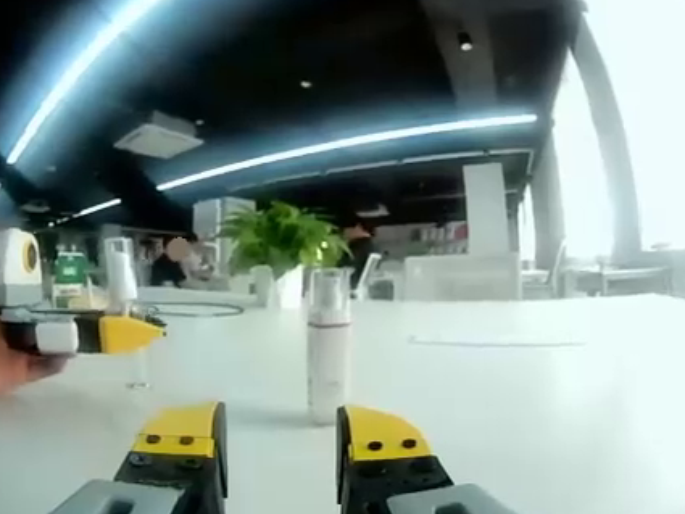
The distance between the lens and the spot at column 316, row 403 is 0.25 m.
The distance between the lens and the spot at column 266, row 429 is 0.23 m.
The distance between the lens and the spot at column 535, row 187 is 4.65 m.
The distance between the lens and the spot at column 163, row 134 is 3.44 m.
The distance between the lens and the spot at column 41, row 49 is 1.62 m.
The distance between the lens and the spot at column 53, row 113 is 2.57 m.
